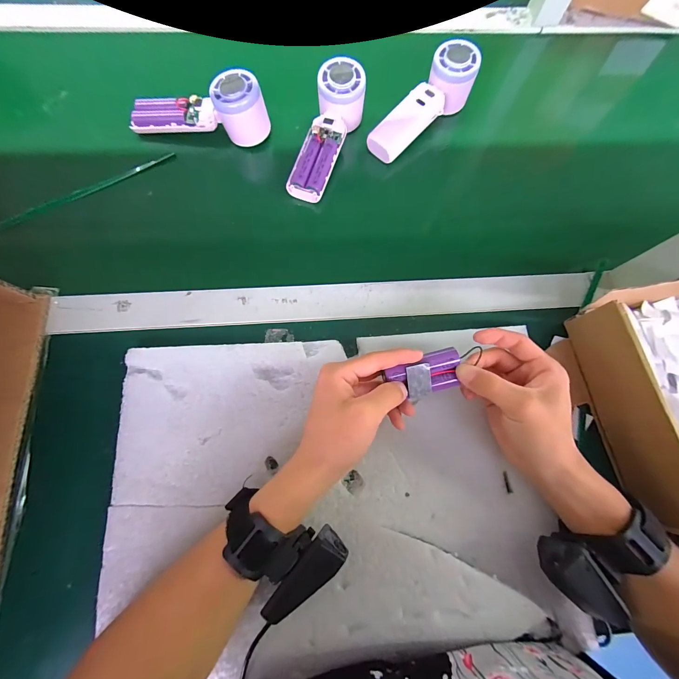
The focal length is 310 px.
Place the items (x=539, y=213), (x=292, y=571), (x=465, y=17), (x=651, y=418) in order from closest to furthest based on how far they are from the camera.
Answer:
(x=292, y=571) → (x=651, y=418) → (x=539, y=213) → (x=465, y=17)

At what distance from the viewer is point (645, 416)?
0.264m

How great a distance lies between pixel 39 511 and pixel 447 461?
37.1cm

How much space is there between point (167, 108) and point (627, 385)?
564 mm

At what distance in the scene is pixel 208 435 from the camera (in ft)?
0.954

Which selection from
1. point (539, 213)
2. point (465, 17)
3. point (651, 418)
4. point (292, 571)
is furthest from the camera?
point (465, 17)

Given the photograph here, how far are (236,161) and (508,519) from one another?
20.54 inches

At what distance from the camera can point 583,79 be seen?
1.820 ft

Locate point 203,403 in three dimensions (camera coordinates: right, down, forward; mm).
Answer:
(-129, 61, 297)

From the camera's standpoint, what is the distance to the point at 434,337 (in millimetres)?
323

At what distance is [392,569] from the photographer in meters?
0.254

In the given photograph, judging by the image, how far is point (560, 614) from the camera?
266mm

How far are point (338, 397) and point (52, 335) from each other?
0.299m

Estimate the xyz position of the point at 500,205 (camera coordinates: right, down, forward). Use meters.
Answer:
(0.236, -0.196, 0.458)

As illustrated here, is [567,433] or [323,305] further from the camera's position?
[323,305]

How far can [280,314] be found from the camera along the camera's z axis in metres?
0.337

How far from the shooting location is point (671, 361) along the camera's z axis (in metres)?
0.292

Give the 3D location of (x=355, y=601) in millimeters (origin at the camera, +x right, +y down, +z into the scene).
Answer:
(13, 211, 253)

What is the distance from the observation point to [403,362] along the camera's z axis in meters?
0.260

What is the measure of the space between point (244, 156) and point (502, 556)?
541mm

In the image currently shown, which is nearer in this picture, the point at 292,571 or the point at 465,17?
the point at 292,571

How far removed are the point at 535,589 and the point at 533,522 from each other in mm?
53

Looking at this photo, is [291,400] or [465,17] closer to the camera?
[291,400]
